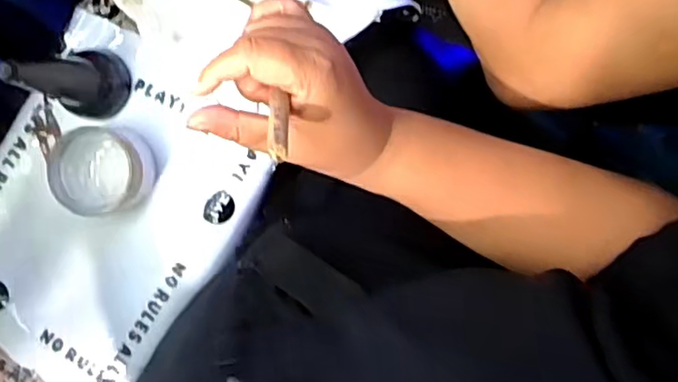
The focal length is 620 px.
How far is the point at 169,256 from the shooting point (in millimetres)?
607

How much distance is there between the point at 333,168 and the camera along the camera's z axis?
381 millimetres

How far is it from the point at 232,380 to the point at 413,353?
0.088 meters

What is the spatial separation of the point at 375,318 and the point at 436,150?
0.117 m

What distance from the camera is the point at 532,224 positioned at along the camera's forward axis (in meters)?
0.394

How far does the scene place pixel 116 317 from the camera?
61.8cm

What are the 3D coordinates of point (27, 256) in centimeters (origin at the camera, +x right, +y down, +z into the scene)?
(-31.6, 6.5, 62.4)

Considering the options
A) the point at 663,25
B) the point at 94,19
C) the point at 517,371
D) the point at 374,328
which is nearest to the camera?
the point at 517,371

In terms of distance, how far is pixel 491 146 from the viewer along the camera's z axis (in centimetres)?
39.9

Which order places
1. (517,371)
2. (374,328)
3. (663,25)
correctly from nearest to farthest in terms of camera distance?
1. (517,371)
2. (374,328)
3. (663,25)

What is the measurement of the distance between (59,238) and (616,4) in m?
0.533

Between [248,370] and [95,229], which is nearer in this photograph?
[248,370]

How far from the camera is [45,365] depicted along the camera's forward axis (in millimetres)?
629

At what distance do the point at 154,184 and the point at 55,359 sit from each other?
0.204 metres

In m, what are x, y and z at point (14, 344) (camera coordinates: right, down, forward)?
(-0.331, 0.155, 0.633)

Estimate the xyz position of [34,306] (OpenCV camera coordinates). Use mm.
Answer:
(-309, 115, 628)

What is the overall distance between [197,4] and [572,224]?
1.275 feet

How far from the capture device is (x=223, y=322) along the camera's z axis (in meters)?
0.423

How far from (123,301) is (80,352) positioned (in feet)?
0.225

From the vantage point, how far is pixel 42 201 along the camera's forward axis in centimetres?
61.5

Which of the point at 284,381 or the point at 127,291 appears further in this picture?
the point at 127,291

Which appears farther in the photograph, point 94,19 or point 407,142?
point 94,19

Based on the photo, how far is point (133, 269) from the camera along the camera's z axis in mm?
613
